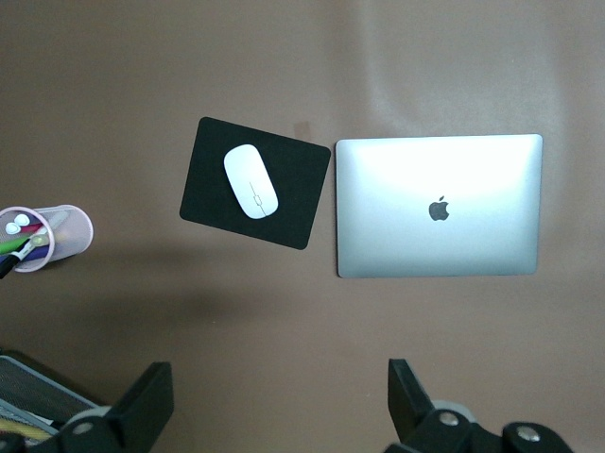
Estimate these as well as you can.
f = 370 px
Operator: Say the depth of the laptop near (439, 205).
A) 32cm
B) 95cm
C) 162cm
D) 55cm
Robot: D) 55cm
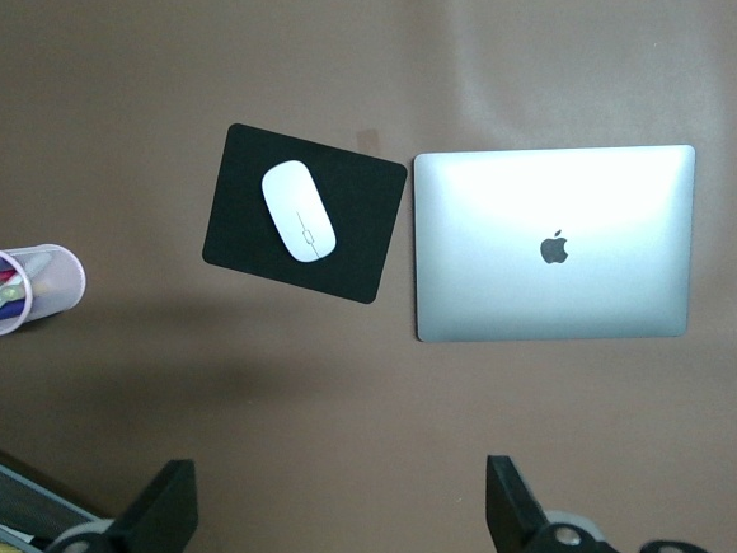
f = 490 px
Operator: Say the depth of the laptop near (557, 242).
A) 38cm
B) 109cm
C) 77cm
D) 54cm
Robot: D) 54cm
